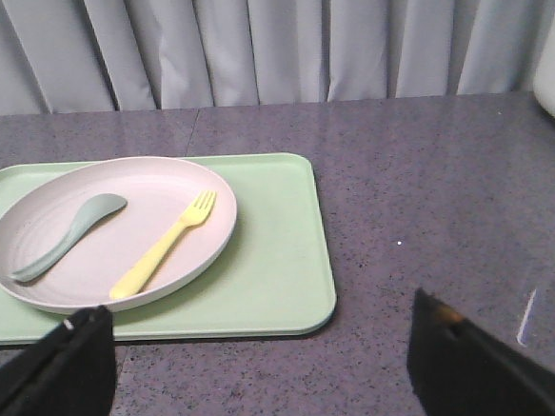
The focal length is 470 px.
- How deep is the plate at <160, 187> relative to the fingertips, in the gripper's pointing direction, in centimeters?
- 39.7 cm.
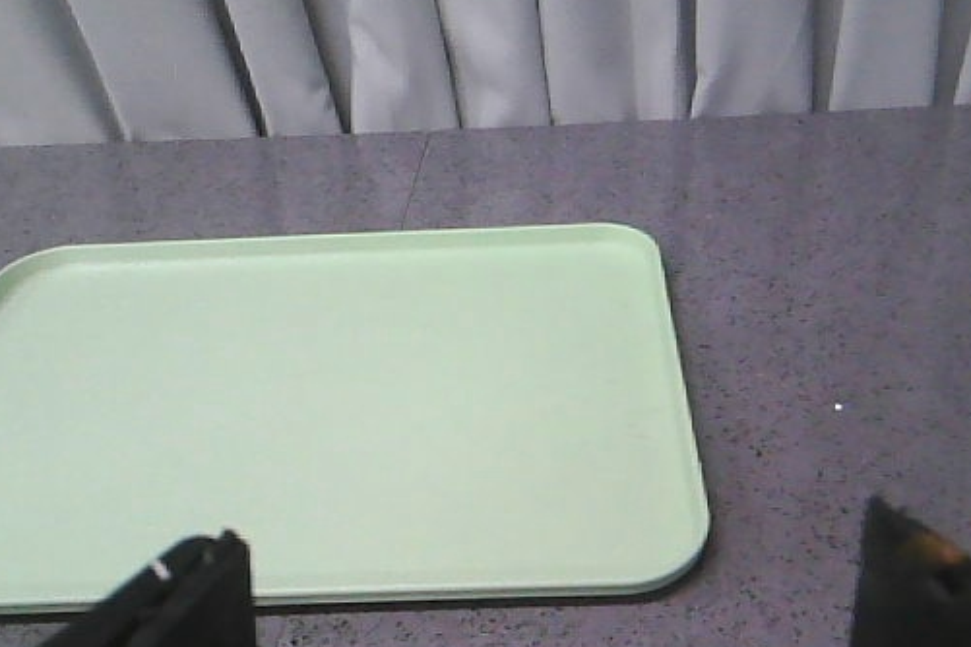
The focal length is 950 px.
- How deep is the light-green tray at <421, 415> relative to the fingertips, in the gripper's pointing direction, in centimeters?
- 30.1 cm.
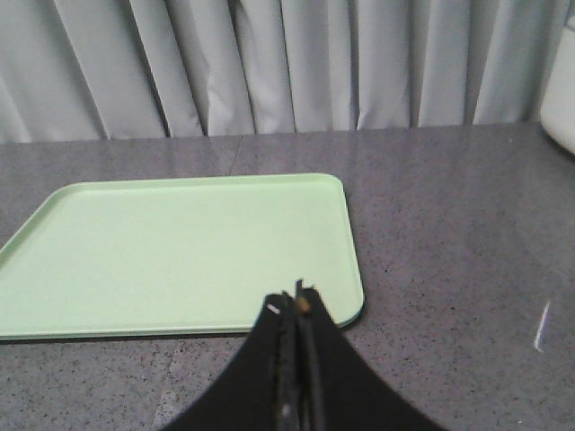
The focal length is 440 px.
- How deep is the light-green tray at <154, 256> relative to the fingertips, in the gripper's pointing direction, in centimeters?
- 32.1 cm.
